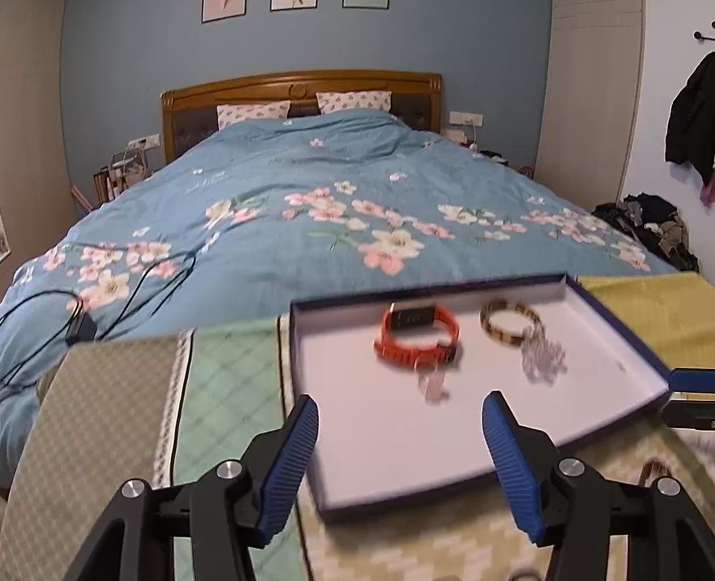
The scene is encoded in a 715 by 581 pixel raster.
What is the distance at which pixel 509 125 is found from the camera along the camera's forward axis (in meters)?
2.207

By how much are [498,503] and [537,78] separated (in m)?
2.798

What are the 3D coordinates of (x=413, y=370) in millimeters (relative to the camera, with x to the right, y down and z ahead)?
(43, 62, 266)

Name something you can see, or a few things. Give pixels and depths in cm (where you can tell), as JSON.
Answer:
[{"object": "orange watch", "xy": [419, 331], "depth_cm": 30.7}, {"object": "black cable", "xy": [43, 331]}, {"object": "clear bead bracelet", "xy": [541, 357]}, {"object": "blue floral duvet", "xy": [339, 189], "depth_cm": 87.8}, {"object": "tortoiseshell bangle", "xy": [510, 317]}]

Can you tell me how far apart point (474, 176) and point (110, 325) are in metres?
1.162

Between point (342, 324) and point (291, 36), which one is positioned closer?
point (342, 324)

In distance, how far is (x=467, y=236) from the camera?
70.0cm

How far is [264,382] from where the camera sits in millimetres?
260

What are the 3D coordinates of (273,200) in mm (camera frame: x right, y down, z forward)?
(-186, -196, 741)

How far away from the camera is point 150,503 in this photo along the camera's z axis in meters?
0.060

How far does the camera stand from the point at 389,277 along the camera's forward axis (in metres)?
0.509

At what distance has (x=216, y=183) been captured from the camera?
937mm

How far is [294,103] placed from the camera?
6.146 ft

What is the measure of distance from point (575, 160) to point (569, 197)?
272 millimetres

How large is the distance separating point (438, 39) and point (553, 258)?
6.634 ft

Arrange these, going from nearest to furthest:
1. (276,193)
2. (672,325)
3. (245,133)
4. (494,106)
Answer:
(672,325), (276,193), (245,133), (494,106)

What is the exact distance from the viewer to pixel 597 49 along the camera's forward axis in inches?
55.97

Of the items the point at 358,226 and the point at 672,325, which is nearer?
the point at 672,325
